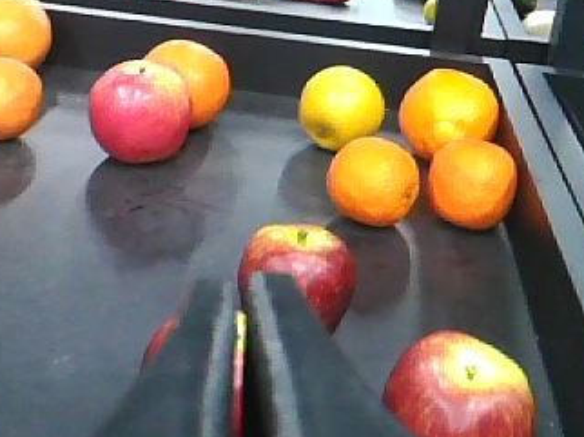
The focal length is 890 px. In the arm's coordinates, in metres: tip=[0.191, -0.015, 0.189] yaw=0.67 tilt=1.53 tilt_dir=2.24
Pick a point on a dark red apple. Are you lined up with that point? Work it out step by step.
Dark red apple: pixel (463, 396)
Going straight down, the gripper lands: below the picture
Error right in the picture: about 0.134 m
Error up in the picture: about 0.241 m
Picture right, in the arm's axes = (cos(yaw), sin(yaw)) = (cos(0.67), sin(0.67)) = (0.784, 0.621)
Picture up, in the arm's axes = (-sin(yaw), cos(yaw)) = (-0.621, 0.784)
Move = error right * picture right + error up * picture up = 0.134 * (0.784, 0.621) + 0.241 * (-0.621, 0.784) = (-0.045, 0.272) m
New position = tip + move = (0.191, -0.015) + (-0.045, 0.272) = (0.146, 0.257) m
Length of the move = sqrt((-0.045)^2 + 0.272^2) = 0.276 m
Lined up (within 0.02 m)? 0.276 >= 0.02, so no
